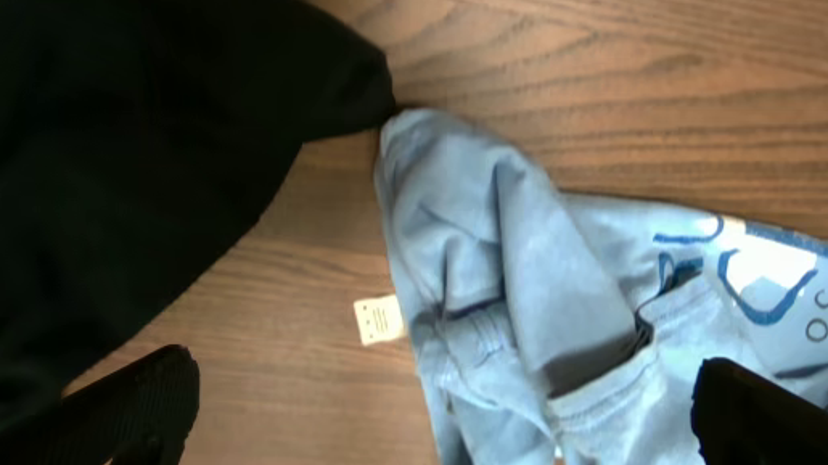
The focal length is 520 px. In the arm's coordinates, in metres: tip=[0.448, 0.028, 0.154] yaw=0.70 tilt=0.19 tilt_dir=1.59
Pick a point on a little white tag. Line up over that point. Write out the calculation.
Little white tag: pixel (377, 311)
Spot straight below the gripper: (410, 178)
Error right in the picture ≈ -0.016 m
Error up in the picture ≈ -0.082 m
Picture right, in the arm's axes = (cos(yaw), sin(yaw)) = (cos(0.70), sin(0.70)) = (0.765, 0.644)
Picture up, in the arm's axes = (-sin(yaw), cos(yaw)) = (-0.644, 0.765)
Move = error right · picture right + error up · picture up = -0.016 · (0.765, 0.644) + (-0.082) · (-0.644, 0.765) = (0.041, -0.073) m
New position = tip + move = (0.448, 0.028) + (0.041, -0.073) = (0.489, -0.045) m
Distance to move = √(0.041² + (-0.073)²) = 0.084 m
Lined up before the move (within 0.02 m)? 0.084 ≥ 0.02, so no
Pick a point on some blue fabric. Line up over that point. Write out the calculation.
Blue fabric: pixel (573, 293)
Spot straight below the gripper: (410, 178)
Error right in the picture ≈ 0.070 m
Error up in the picture ≈ -0.050 m
Picture right, in the arm's axes = (cos(yaw), sin(yaw)) = (cos(0.70), sin(0.70)) = (0.765, 0.644)
Picture up, in the arm's axes = (-sin(yaw), cos(yaw)) = (-0.644, 0.765)
Move = error right · picture right + error up · picture up = 0.070 · (0.765, 0.644) + (-0.050) · (-0.644, 0.765) = (0.086, 0.007) m
New position = tip + move = (0.448, 0.028) + (0.086, 0.007) = (0.534, 0.035) m
Distance to move = √(0.086² + 0.007²) = 0.086 m
Lined up before the move (within 0.02 m)? 0.086 ≥ 0.02, so no
